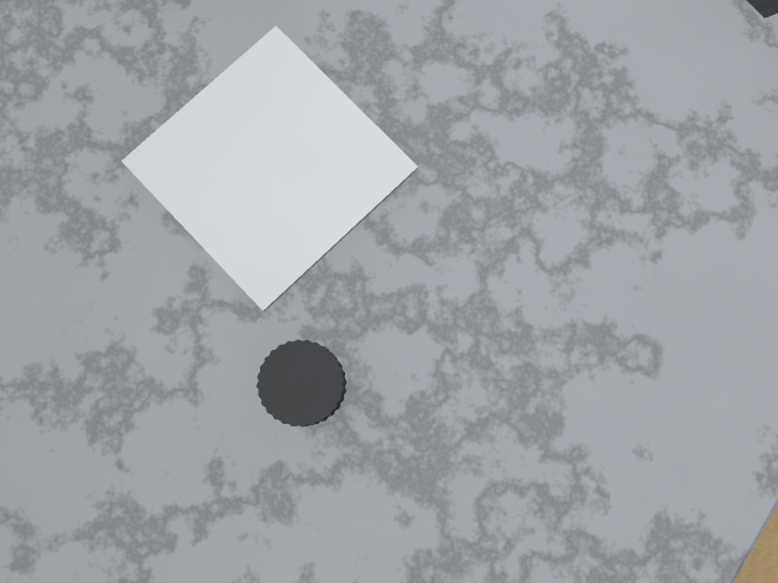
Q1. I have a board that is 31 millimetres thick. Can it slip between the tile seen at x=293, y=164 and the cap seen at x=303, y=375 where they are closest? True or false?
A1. False

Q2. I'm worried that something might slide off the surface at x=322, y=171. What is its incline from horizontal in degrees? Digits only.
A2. 0

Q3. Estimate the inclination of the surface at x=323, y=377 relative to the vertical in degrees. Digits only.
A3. 90

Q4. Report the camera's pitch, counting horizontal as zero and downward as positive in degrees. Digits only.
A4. 81

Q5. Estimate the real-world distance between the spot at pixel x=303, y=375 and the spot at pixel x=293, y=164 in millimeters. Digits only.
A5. 80

